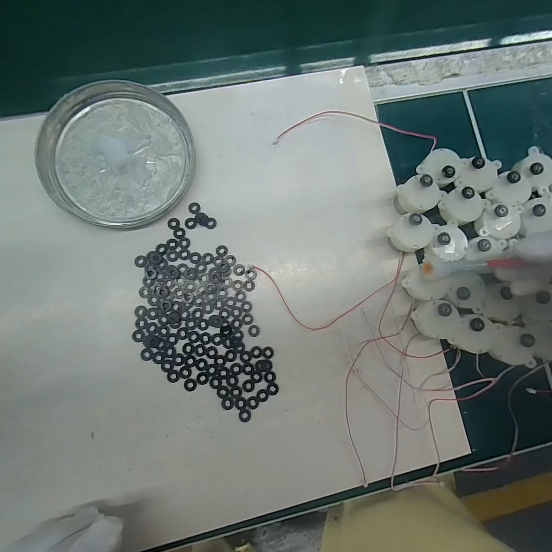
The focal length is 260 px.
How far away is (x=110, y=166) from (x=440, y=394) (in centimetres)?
36.4

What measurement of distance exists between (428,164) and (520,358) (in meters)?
0.183

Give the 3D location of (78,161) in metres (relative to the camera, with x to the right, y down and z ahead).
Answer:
(-0.179, -0.104, 0.234)

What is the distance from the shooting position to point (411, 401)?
0.752 feet

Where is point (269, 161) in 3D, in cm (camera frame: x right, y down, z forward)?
(-0.6, -10.9, 24.5)

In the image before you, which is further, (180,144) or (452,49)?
(452,49)

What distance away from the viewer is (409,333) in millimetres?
237

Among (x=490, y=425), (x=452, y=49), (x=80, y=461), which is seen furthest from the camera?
(x=452, y=49)

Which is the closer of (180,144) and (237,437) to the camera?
(237,437)

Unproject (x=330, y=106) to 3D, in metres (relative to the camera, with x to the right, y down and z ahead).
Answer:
(0.053, -0.165, 0.251)

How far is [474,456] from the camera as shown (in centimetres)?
22.7

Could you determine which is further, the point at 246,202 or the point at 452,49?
the point at 452,49

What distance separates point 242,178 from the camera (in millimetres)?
240

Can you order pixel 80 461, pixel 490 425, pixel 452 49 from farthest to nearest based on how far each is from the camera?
pixel 452 49, pixel 490 425, pixel 80 461

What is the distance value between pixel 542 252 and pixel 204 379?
25.3 cm

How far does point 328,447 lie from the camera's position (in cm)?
22.2

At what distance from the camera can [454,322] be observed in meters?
0.216

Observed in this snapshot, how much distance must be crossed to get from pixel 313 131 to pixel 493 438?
326mm

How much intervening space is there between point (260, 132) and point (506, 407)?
341mm

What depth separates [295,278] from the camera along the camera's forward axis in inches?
9.34

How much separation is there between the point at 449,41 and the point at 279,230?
0.282 m

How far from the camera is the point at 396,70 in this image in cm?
26.4

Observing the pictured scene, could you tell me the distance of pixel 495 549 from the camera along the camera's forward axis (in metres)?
0.180
